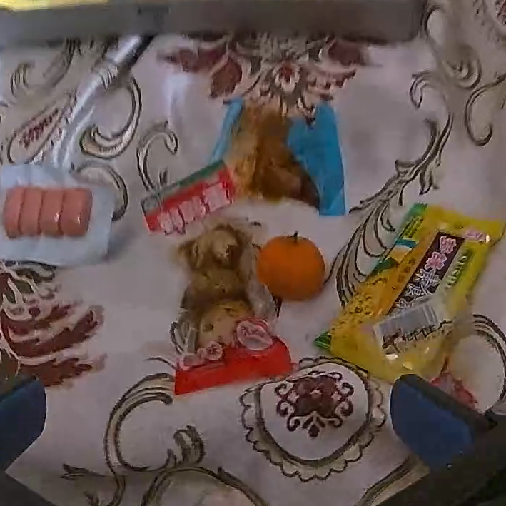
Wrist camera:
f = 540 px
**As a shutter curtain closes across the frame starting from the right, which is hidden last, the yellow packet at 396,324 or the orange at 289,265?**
the orange

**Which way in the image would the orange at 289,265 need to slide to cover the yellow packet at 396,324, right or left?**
right

